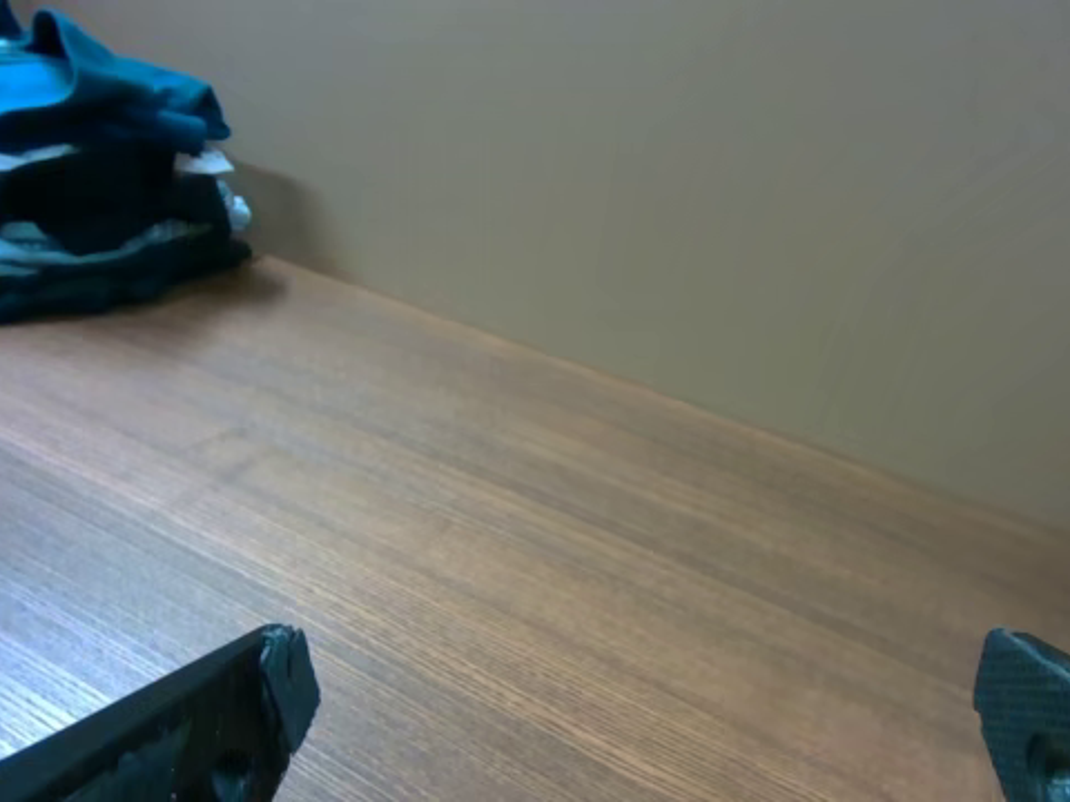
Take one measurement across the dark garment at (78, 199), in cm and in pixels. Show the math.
Physical size ≈ 8.0 cm
Edges: (68, 153), (91, 253)
Apparent size = √((91 - 68)² + (253 - 153)²) = 103 px
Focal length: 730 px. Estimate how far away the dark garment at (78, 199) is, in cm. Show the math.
Depth = focal length × physical size / apparent size = 730 × 8.0 / 103 = 56.7 cm
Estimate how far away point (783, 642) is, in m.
0.40
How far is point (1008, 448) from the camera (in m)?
0.57
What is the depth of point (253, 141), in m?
0.76
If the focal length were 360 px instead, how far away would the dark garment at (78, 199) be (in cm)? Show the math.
Depth = focal length × physical size / apparent size = 360 × 8.0 / 103 = 28.0 cm
